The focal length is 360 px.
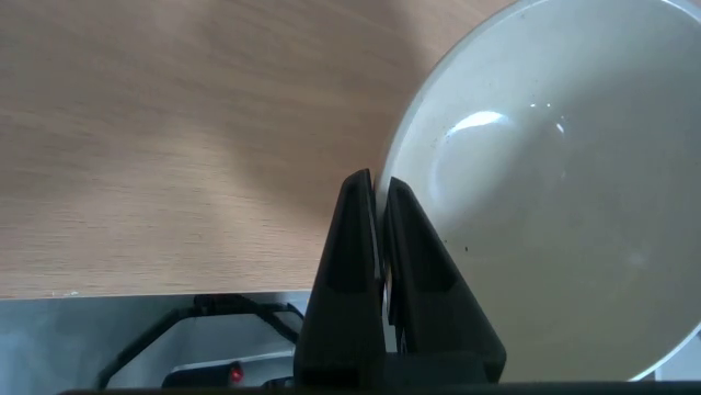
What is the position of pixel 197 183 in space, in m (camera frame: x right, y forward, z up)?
(-0.059, 0.139, 0.008)

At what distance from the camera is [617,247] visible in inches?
7.01

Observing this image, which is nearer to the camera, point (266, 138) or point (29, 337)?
point (266, 138)

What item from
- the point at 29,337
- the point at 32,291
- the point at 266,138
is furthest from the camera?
the point at 29,337

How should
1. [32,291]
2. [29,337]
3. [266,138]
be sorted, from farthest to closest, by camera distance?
[29,337] → [266,138] → [32,291]

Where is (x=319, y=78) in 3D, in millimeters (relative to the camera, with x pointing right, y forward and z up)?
(-14, 170, 60)

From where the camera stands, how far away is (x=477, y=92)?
16.0 centimetres

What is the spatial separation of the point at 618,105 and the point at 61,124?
22.6 cm

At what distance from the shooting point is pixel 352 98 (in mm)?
180

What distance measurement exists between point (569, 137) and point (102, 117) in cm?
20.5

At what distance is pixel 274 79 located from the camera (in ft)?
0.52

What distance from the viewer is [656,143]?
6.46 inches

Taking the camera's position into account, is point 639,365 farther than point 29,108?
Yes

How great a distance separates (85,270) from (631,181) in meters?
0.24

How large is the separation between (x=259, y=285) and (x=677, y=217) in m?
0.19

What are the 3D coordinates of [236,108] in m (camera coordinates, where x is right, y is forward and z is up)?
(-0.047, 0.148, 0.040)

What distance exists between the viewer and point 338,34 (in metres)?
0.18

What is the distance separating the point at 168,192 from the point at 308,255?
64 millimetres

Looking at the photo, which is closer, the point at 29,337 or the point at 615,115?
the point at 615,115

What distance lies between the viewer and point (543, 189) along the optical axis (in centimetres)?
18.8

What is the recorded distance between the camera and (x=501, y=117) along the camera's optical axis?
0.575ft

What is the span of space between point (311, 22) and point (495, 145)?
0.356ft

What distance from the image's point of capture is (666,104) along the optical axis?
154 mm
